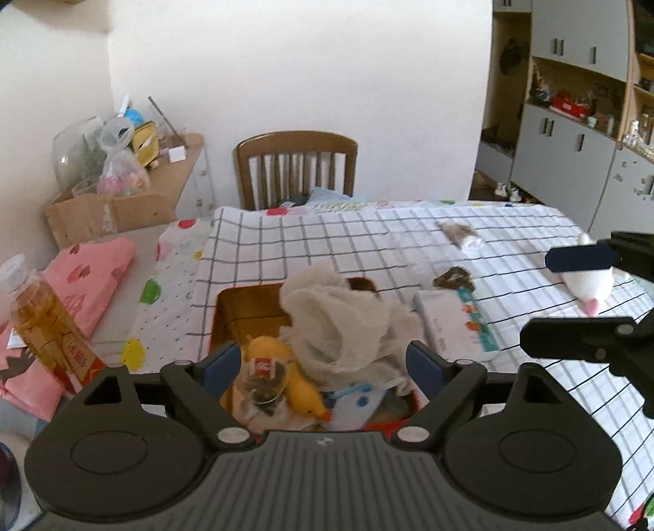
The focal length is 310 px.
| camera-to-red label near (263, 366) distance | 9.8 inches |
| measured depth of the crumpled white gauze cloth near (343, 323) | 11.1 inches |
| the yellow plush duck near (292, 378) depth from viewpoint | 10.5 inches |
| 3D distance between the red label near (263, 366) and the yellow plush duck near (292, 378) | 1.3 inches |
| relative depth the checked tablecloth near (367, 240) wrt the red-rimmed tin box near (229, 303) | 7.1 inches |
